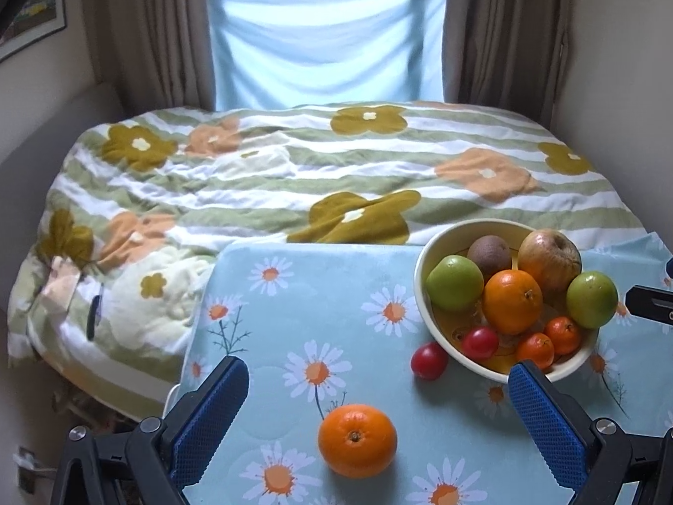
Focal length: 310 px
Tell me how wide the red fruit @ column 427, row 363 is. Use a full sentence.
In reality, the red fruit @ column 427, row 363 is 32 mm wide.
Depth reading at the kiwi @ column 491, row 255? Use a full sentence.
The kiwi @ column 491, row 255 appears at a camera distance of 297 mm.
